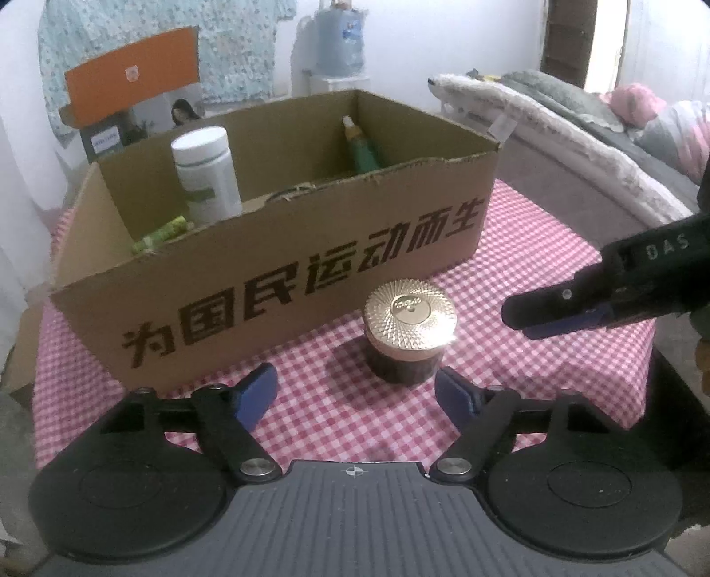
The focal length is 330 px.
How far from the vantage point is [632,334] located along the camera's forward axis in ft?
0.728

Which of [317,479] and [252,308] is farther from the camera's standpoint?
[252,308]

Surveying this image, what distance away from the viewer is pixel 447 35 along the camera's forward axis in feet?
5.513

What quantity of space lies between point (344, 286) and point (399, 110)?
0.652 feet

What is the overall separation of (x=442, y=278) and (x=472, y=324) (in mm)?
51

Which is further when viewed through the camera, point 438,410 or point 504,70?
point 504,70

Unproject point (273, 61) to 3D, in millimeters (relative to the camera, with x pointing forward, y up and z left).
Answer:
(1397, 1220, 435)

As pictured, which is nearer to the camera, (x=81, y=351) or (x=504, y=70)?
(x=81, y=351)

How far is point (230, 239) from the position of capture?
0.493 feet

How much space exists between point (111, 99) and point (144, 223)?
2.660 ft

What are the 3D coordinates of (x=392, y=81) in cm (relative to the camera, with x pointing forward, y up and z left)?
(178.1, 133.8, -22.6)

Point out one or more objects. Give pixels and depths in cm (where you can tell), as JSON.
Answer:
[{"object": "water dispenser", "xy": [339, 48]}, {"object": "gold ribbed lid", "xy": [408, 333], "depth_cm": 18.3}, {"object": "orange box", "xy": [132, 84], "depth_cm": 68.6}, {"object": "small green tube", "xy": [162, 233], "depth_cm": 30.1}, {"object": "cardboard box", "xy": [284, 266], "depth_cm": 18.0}, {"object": "bed", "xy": [577, 132], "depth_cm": 46.1}]

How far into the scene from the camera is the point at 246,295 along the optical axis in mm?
178

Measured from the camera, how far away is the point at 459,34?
170.3 centimetres

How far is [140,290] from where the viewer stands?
5.40 inches

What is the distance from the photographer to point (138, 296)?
139 millimetres

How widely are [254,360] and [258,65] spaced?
5.728 ft

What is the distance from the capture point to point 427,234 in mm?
232
